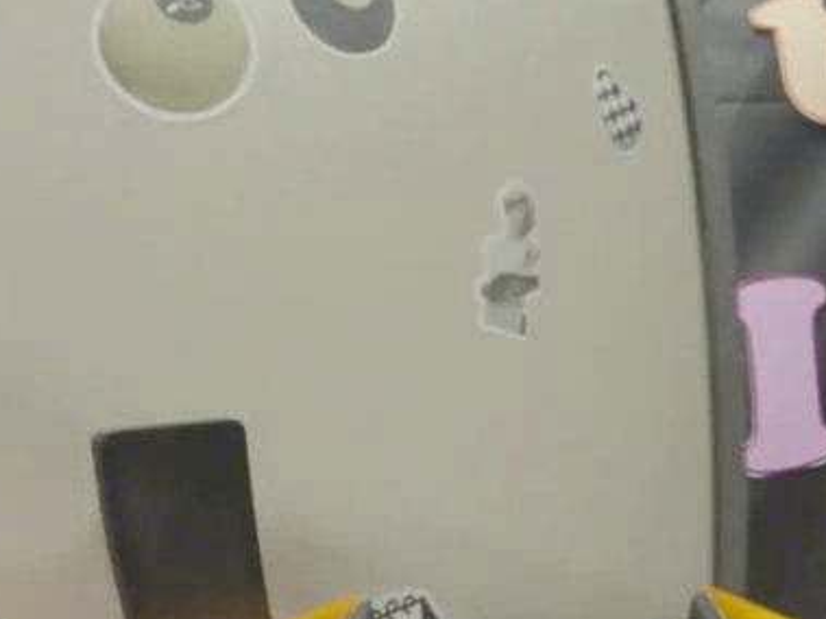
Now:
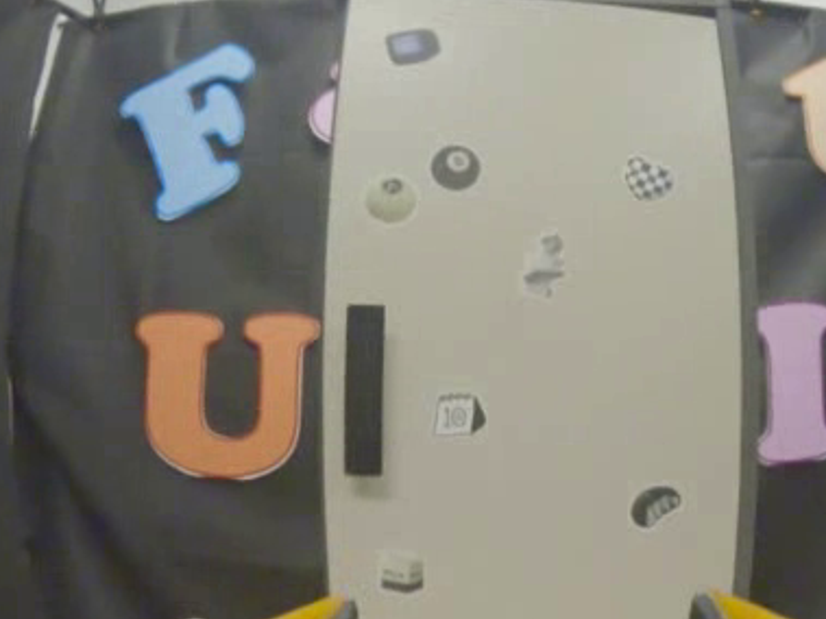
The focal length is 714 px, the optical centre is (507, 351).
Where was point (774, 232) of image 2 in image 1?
[750, 190]
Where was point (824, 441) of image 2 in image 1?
[822, 443]
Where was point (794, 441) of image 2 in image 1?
[786, 445]
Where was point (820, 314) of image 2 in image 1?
[811, 291]
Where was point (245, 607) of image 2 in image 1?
out of view
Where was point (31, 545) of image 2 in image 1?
out of view
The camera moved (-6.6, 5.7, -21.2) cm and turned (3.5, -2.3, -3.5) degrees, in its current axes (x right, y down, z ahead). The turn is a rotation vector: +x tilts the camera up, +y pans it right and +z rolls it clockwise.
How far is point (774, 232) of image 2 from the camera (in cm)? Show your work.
Same point in image 1: (750, 190)
Lens distortion: too large to triangulate
Depth ~ 119.1 cm
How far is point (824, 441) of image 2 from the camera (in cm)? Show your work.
Same point in image 1: (822, 443)
Lens distortion: too large to triangulate
Depth ~ 115.4 cm
